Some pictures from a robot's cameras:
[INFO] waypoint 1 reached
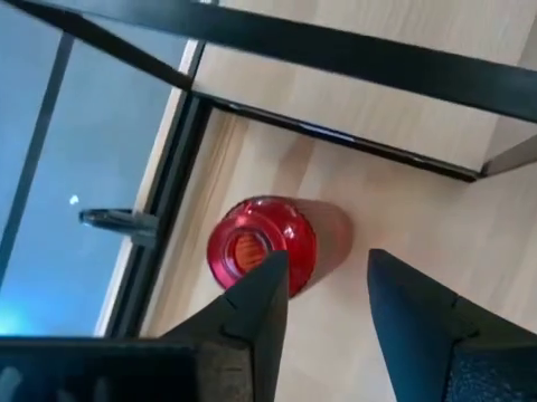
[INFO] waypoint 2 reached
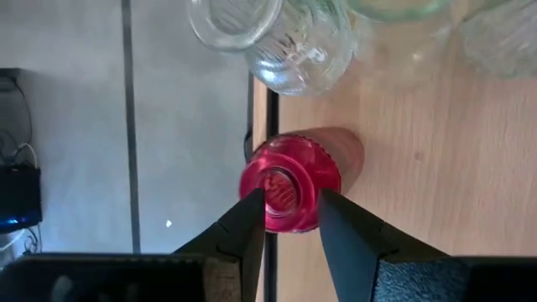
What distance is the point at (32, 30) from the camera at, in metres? 1.96 m
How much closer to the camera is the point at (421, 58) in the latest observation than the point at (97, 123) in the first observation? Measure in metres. 1.28 m
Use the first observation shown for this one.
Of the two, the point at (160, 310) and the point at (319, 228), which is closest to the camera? the point at (319, 228)
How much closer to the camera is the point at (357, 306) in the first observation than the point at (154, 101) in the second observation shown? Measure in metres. 1.28 m
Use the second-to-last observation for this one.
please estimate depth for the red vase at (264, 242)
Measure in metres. 0.15 m
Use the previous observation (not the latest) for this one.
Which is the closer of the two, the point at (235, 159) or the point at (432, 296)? the point at (432, 296)
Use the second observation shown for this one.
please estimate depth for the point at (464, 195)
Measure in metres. 0.20 m
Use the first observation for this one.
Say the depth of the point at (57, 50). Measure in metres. 1.61 m
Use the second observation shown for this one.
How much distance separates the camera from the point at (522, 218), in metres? 0.19 m
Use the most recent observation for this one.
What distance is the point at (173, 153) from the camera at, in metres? 1.52 m
